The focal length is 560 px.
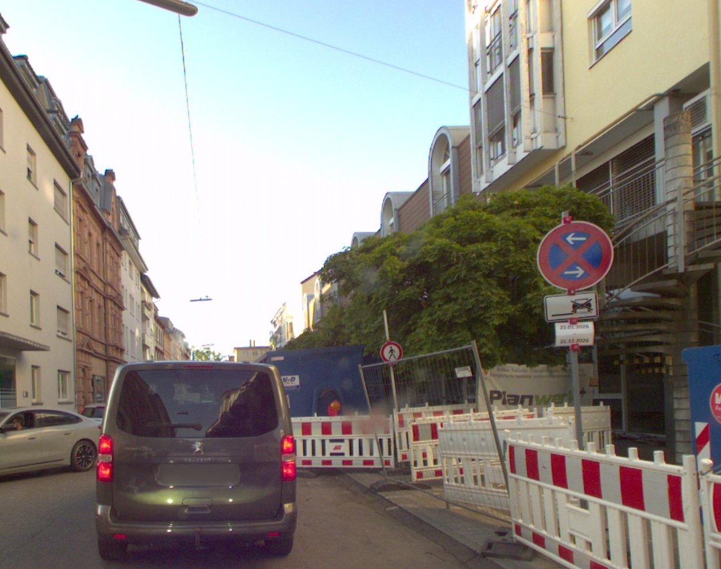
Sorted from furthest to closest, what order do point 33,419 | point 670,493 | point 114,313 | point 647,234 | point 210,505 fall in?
point 114,313, point 647,234, point 33,419, point 210,505, point 670,493

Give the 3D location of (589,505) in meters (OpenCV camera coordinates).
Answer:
(1.56, 1.55, 4.15)

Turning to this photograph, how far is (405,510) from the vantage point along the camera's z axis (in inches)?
280

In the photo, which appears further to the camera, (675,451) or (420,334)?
(420,334)

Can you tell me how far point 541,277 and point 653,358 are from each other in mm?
6486

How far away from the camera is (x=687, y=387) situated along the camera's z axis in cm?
532

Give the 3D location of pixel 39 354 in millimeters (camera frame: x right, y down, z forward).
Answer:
(-12336, 2436, 19309)

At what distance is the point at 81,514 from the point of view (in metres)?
6.31

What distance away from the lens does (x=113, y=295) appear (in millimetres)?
33225

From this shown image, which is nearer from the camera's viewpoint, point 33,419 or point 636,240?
point 33,419

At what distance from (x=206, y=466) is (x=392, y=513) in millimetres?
3348

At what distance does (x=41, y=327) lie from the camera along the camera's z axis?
19.7 metres

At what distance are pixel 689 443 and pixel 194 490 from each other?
13.7 feet

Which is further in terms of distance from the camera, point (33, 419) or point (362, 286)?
point (362, 286)

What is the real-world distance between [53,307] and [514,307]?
1899 centimetres

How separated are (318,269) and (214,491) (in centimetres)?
915

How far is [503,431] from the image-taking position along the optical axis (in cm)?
544

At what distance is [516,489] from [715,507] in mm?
2165

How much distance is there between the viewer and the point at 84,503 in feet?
22.6

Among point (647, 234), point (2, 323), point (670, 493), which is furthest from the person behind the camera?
point (2, 323)

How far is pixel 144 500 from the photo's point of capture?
14.2ft

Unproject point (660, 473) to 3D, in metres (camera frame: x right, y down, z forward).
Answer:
(1.68, 1.11, 3.55)

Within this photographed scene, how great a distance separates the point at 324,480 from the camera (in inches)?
396
